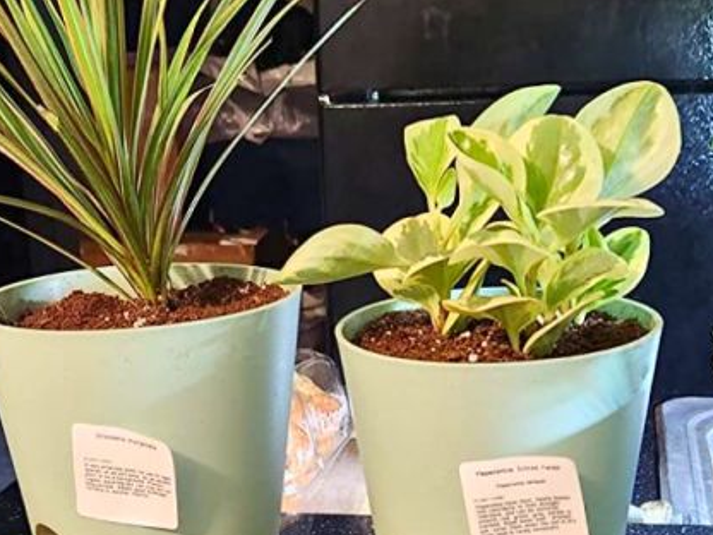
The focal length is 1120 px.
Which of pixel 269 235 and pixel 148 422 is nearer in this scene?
pixel 148 422

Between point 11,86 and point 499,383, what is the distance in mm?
335

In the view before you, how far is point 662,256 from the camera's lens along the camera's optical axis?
177 cm

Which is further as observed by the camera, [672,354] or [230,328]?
[672,354]

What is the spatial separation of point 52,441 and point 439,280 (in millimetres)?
230

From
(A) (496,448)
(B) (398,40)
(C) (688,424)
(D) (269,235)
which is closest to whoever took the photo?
(A) (496,448)

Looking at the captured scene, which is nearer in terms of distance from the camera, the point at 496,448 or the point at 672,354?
the point at 496,448

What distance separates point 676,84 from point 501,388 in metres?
1.26

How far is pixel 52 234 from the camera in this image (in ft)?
13.6

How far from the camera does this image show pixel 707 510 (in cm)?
100

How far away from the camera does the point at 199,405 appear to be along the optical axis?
23.8 inches

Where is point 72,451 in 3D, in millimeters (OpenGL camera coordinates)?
(-155, -101, -610)

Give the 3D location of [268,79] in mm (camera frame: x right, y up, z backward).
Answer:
(-254, 539, -3201)

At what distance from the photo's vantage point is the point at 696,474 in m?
1.06

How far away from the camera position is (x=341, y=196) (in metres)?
1.82

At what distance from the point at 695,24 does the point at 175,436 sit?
131 cm

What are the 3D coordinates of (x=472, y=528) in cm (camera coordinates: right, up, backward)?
(6, -14, -58)

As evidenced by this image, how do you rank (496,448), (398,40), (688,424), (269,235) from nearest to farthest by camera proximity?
1. (496,448)
2. (688,424)
3. (398,40)
4. (269,235)

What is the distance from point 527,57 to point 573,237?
1.21 m

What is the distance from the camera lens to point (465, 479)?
574 millimetres

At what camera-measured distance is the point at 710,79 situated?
1693mm

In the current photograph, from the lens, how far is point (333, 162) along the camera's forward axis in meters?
1.80

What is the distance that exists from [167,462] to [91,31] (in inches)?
9.3
